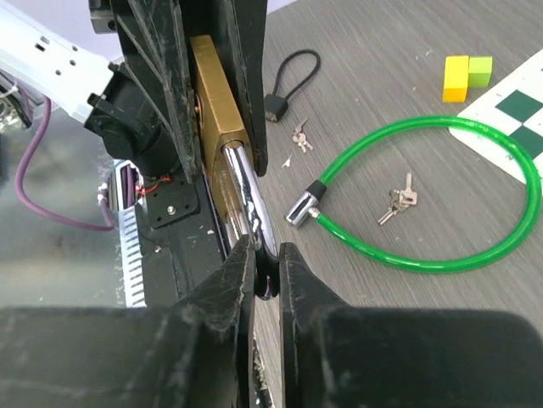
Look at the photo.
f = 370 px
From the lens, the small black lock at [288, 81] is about 54.1 centimetres away.
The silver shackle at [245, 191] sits 12.4 centimetres from the camera.
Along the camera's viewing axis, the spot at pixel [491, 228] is 35.7 centimetres out.
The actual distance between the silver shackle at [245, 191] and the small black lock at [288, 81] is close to 45.5 centimetres.
